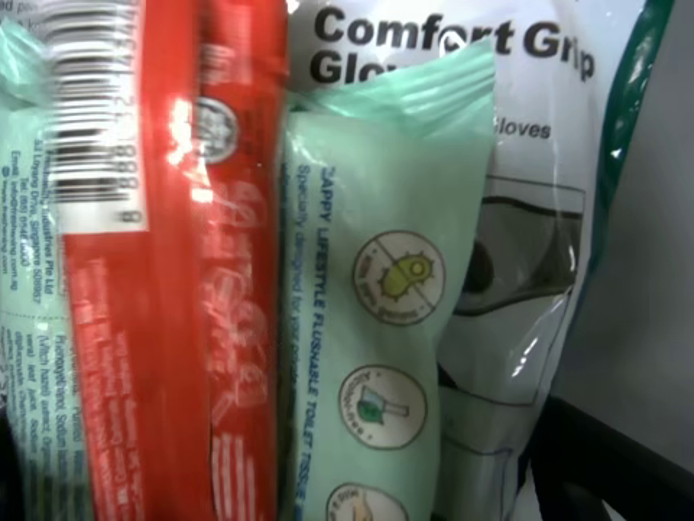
how far sideways is the green package at (389, 136) from the tool tip
Report lengths in millimeters. Right 15 millimeters
